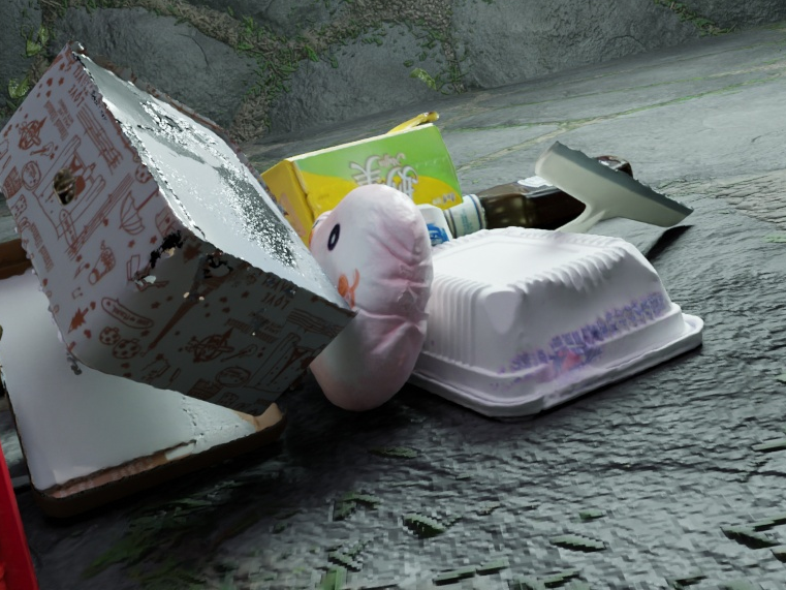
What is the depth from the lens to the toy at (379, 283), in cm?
53.2
